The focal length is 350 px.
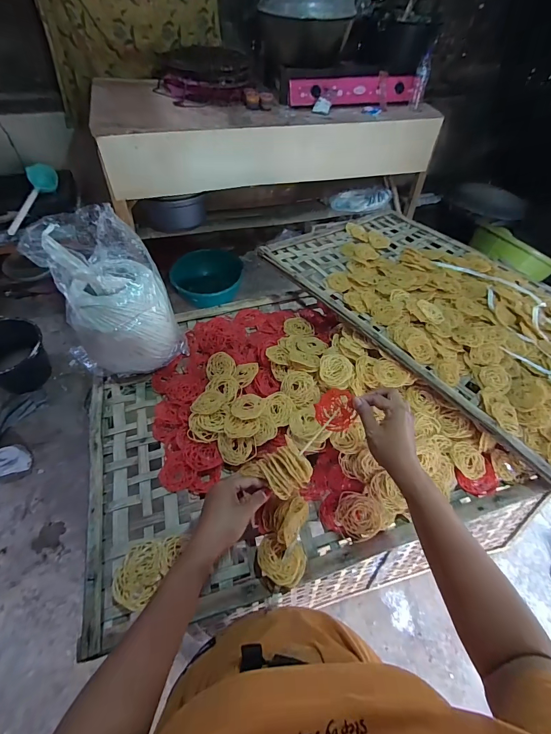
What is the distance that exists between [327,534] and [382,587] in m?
0.95

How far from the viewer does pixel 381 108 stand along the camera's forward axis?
1753 mm

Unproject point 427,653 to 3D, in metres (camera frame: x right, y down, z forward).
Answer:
(0.517, 0.974, 1.195)

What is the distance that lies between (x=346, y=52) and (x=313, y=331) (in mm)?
1778

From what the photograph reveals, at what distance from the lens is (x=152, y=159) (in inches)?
60.25

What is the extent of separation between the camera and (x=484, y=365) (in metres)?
0.69

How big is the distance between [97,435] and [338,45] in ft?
6.79

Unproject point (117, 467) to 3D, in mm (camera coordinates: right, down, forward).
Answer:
(-274, 175, 608)

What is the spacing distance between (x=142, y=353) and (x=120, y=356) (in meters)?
0.04

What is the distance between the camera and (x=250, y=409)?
62.7 cm

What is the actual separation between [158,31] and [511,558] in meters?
2.94

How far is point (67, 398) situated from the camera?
1.72 meters

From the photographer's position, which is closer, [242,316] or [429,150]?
[242,316]

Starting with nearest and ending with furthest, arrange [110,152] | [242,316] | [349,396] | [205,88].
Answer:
[349,396], [242,316], [110,152], [205,88]

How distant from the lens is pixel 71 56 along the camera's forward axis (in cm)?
168.8

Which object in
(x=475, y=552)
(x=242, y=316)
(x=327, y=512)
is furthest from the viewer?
(x=242, y=316)

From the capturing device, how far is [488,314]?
2.490ft

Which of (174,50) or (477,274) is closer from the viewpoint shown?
(477,274)

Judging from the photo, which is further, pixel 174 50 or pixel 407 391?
pixel 174 50

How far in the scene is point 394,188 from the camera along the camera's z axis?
216.2 cm

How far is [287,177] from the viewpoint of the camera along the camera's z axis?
182.5 centimetres

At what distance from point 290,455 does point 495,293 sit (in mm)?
660

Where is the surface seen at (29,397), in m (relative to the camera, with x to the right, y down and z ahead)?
(-1.255, 0.157, 1.786)
